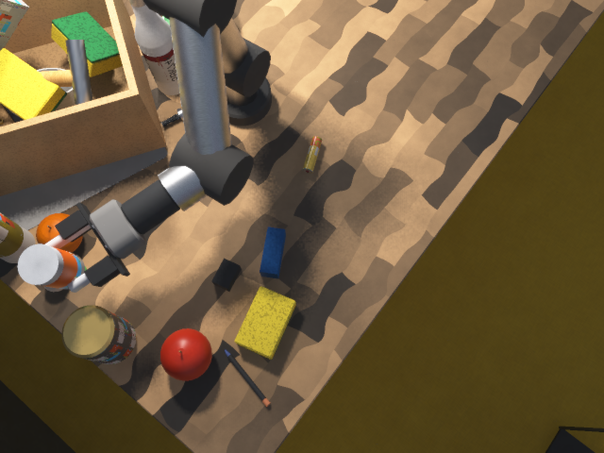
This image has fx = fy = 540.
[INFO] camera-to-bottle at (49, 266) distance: 69 cm
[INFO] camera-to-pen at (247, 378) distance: 83 cm
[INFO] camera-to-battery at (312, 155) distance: 94 cm
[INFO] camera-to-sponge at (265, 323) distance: 84 cm
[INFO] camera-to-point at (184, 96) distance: 71 cm
